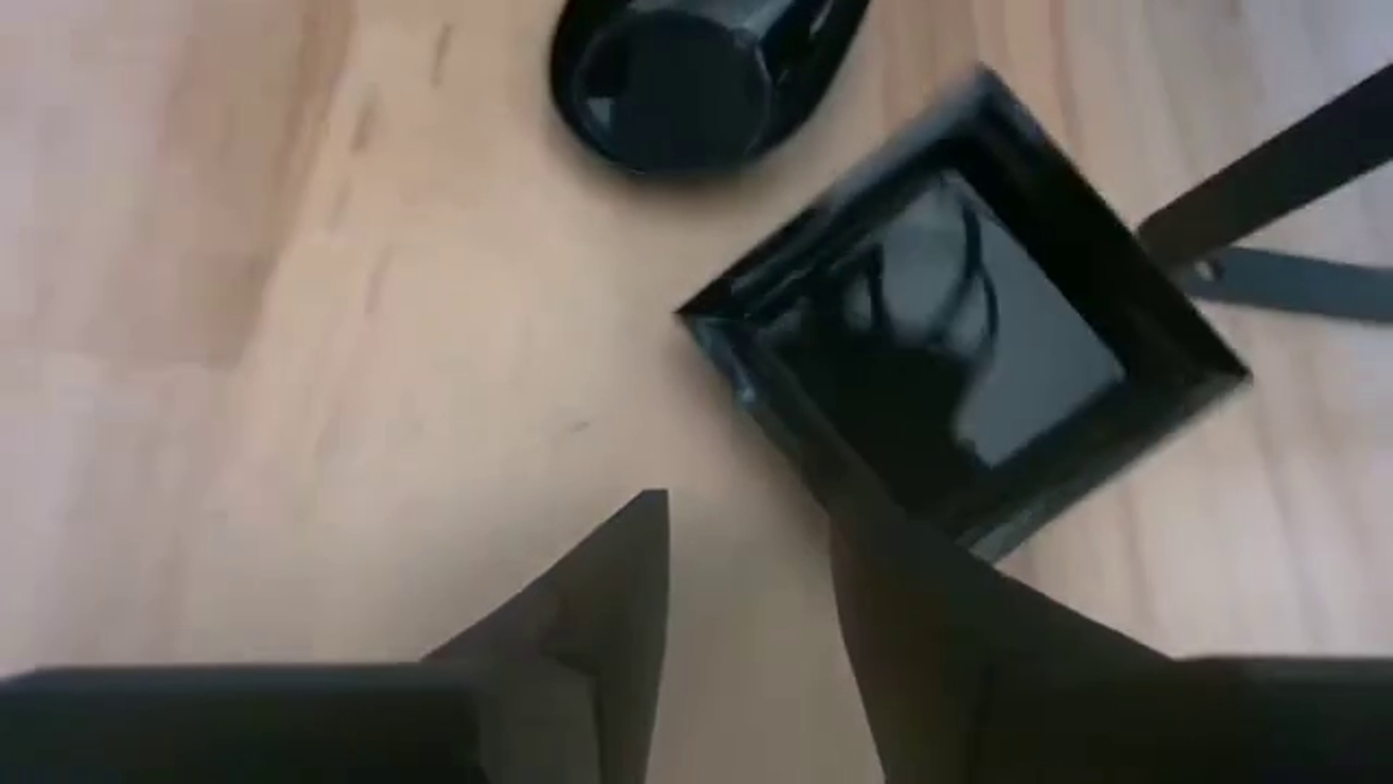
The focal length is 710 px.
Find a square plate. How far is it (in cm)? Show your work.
Position in the image: (960, 347)
Endpoints: (804, 471), (1117, 221)
Span in the image = √((1117 − 804)² + (471 − 221)²) = 401 px
Actual span ≈ 6.1 cm
Depth = focal length × actual span / span in the image = 710 × 6.1 / 401 = 10.8 cm
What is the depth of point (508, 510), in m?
0.110
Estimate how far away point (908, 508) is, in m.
0.113
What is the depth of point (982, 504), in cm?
11.2
